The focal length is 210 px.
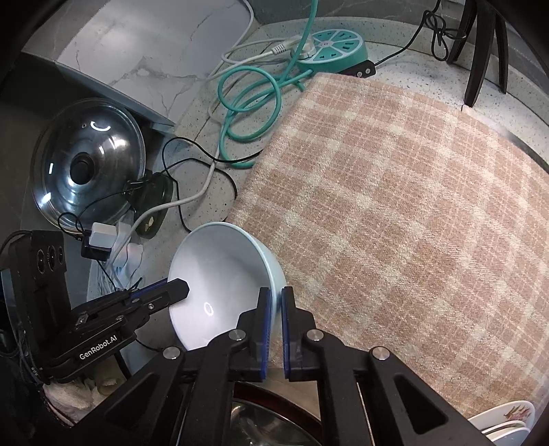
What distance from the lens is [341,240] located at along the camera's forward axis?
0.532 ft

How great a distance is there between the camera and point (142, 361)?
333 mm

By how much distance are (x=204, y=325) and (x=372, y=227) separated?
0.535ft

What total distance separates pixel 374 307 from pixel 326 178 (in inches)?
4.47

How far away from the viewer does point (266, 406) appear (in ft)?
0.315

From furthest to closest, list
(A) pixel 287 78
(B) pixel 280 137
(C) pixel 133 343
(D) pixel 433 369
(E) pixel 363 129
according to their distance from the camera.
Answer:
(C) pixel 133 343
(A) pixel 287 78
(B) pixel 280 137
(E) pixel 363 129
(D) pixel 433 369

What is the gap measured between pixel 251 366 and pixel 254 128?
0.964 feet

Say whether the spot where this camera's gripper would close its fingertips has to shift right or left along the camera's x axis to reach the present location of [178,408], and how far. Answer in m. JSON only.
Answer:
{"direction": "left", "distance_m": 0.034}

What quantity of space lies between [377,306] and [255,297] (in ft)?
0.312

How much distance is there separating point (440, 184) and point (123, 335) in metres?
0.261

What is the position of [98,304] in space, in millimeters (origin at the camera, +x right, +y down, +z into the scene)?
(-170, 63, 143)

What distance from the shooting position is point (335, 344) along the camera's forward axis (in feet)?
0.236

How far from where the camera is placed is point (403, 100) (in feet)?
0.483

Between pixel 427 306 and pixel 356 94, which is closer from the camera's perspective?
pixel 427 306

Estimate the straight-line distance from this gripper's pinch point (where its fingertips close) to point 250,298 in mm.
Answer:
42

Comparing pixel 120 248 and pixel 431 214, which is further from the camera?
pixel 120 248

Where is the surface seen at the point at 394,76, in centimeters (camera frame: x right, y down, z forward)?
(15.8, -21.6, 18.5)

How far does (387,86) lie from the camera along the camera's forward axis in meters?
0.154

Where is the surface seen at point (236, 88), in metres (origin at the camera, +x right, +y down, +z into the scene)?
(-0.075, -0.284, 0.322)

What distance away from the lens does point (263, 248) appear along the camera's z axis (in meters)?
0.132

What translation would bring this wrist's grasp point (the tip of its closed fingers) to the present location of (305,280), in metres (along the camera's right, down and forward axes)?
(0.024, -0.002, 0.043)

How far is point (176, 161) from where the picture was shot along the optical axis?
0.358 meters

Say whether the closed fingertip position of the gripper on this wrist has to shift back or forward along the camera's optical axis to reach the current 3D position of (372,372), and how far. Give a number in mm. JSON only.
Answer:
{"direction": "back", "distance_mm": 71}

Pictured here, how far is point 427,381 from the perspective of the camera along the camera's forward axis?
10.6cm

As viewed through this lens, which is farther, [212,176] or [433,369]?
[212,176]

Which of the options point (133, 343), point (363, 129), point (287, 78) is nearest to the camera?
point (363, 129)

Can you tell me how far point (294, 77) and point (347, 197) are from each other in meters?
0.209
